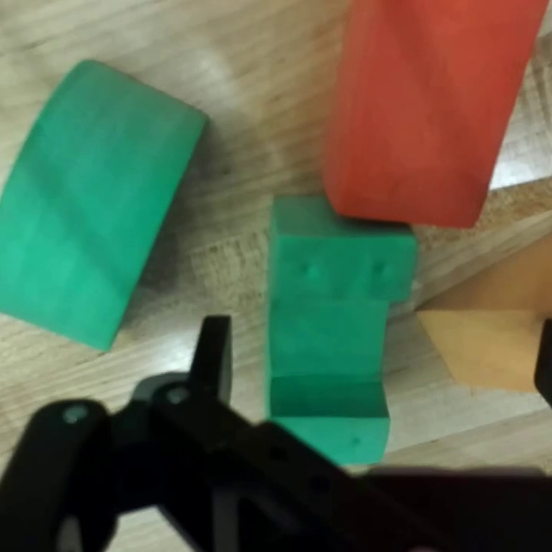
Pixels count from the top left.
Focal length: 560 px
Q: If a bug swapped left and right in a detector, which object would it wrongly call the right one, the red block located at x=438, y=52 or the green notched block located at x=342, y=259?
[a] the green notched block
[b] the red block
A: [a]
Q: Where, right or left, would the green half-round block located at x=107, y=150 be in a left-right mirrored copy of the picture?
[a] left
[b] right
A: [b]
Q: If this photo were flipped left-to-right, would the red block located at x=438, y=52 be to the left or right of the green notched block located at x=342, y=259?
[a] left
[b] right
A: [a]
